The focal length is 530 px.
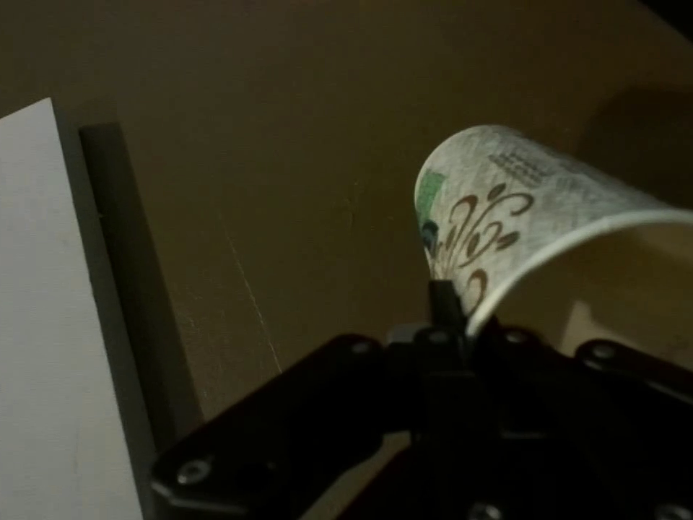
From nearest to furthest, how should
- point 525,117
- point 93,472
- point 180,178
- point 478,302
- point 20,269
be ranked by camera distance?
point 478,302
point 93,472
point 20,269
point 525,117
point 180,178

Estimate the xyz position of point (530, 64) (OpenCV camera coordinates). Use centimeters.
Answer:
(16.6, -17.7, 47.8)

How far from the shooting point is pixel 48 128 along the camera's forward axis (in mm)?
484

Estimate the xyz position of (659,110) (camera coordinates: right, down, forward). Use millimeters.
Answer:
(256, -123, 432)

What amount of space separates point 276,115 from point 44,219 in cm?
21.8

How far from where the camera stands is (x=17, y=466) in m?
0.341

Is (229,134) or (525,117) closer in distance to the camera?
(525,117)

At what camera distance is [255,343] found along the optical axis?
39.4 cm

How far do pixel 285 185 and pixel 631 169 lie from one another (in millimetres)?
279

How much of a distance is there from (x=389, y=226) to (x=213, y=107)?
0.228 metres

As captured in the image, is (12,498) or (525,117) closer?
(12,498)

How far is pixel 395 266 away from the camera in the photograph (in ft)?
1.325

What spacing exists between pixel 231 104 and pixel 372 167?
16.6cm

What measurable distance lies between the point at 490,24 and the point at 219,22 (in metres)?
0.288

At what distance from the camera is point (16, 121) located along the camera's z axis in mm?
496

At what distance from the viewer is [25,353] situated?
37.9 cm

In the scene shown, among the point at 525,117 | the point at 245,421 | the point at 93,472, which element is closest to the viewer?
the point at 245,421

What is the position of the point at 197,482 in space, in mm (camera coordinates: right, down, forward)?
(-23, 35, 82)

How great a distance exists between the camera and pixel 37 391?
363 mm

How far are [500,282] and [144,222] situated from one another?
0.397 meters

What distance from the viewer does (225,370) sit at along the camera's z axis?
38.8cm

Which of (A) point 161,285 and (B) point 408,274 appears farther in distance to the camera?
(A) point 161,285

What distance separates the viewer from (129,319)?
423 mm
